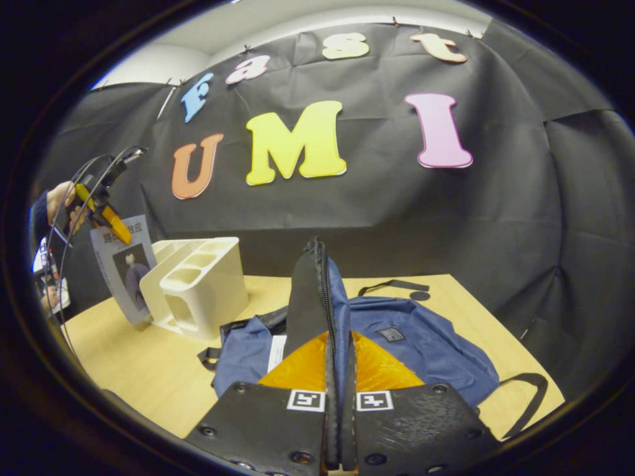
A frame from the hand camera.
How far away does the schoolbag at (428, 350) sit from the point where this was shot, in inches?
9.2 inches
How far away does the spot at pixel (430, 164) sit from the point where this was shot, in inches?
19.9 inches
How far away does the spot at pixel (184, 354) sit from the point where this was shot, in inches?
12.1 inches
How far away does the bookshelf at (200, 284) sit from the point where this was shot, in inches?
13.3 inches
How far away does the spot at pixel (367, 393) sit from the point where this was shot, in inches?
2.4 inches
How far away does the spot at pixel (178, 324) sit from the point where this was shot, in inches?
14.2 inches
